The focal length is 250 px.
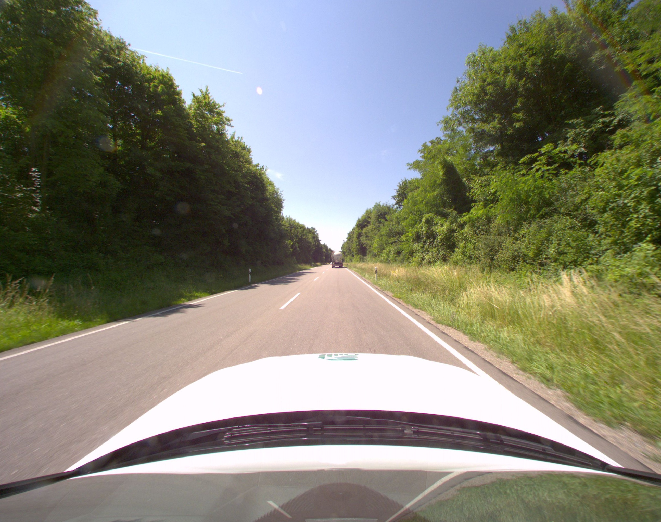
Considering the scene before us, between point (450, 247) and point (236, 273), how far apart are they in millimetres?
19074

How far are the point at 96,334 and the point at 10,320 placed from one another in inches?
99.5

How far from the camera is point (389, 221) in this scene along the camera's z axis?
32825 millimetres

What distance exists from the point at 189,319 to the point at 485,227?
46.9 feet

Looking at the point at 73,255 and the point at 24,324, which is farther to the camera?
the point at 73,255

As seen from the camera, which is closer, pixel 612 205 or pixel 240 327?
pixel 240 327

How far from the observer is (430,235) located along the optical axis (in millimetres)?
20138

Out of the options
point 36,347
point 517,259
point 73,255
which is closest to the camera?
point 36,347

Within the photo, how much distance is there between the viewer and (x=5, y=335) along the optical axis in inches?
208

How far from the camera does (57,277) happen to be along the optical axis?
29.8 feet

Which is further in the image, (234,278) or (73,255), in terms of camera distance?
(234,278)

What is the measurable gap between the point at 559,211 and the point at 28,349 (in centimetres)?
1552

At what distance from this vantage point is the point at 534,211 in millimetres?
10384

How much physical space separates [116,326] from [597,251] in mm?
13408

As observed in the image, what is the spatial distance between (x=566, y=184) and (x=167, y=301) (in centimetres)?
1616

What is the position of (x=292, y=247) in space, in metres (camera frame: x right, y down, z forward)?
(-11.21, -3.08, 65.01)

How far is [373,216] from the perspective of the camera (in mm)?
47752

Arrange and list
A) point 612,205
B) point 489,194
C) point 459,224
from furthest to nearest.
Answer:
point 459,224 > point 489,194 > point 612,205

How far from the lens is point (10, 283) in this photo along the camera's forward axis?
8.27 m

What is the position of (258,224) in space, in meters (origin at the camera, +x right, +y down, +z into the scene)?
(-9.42, -4.27, 30.51)

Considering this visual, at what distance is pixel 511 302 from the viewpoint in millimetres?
5406

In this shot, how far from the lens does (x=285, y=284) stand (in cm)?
1679

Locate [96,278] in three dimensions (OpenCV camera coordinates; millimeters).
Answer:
(-10666, 833, 11065)
